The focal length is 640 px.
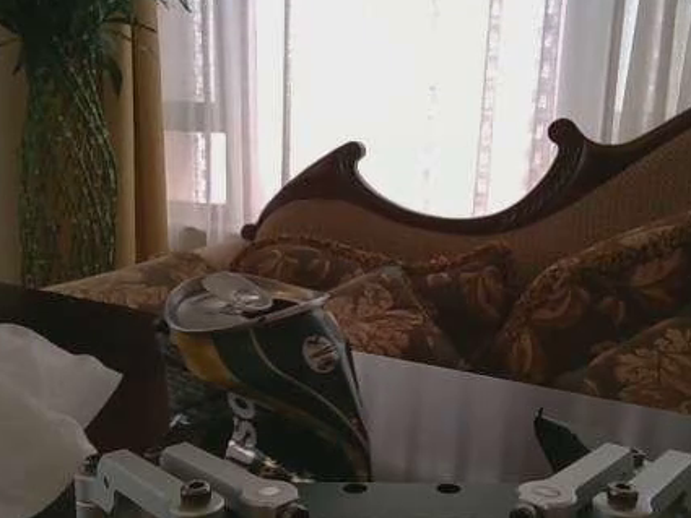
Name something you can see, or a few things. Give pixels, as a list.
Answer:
- can (270, 359)

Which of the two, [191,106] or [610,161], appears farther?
[191,106]

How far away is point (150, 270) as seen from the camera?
1489 mm

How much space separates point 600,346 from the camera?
1178 millimetres

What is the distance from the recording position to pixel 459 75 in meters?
2.099

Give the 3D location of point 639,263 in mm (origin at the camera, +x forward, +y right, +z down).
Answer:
(1199, 561, 9)

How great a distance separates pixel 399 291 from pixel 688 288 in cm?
56.0

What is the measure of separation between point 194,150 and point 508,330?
174.4 centimetres

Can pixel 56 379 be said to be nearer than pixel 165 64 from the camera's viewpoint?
Yes

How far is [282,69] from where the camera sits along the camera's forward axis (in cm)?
236.5

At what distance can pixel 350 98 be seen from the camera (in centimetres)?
227.5

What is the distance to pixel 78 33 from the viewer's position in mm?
1885

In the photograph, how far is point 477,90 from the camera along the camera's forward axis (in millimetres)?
2083

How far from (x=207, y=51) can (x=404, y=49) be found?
2.702 feet

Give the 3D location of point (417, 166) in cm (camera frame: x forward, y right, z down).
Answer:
(221.6, 24.9, -32.0)

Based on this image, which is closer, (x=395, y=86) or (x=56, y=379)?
(x=56, y=379)

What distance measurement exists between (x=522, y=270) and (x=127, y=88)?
1.775 m

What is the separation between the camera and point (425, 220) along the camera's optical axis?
1.626 metres
